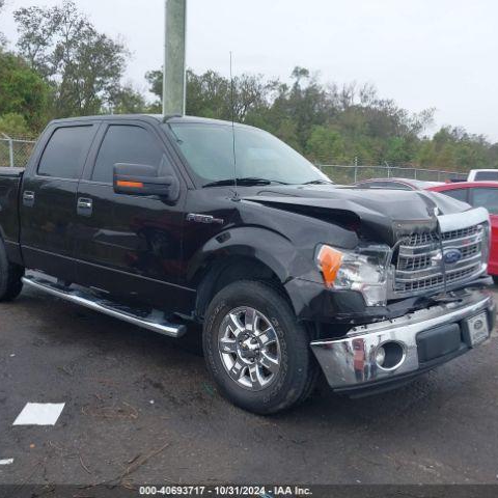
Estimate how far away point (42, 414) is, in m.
3.764
